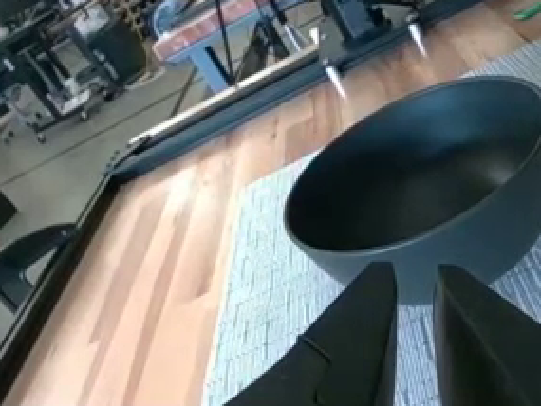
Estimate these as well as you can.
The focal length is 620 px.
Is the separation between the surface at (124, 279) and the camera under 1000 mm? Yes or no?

Yes.

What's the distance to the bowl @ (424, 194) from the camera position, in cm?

The depth is 37.4 cm.

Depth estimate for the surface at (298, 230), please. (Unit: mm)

The surface at (298, 230) sits about 327 mm away.

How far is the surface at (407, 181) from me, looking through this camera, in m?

Close to 0.381 m.

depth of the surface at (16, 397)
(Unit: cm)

It's about 51.9 cm away.

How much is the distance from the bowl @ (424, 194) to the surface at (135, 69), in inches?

I'd say 184.5 in.

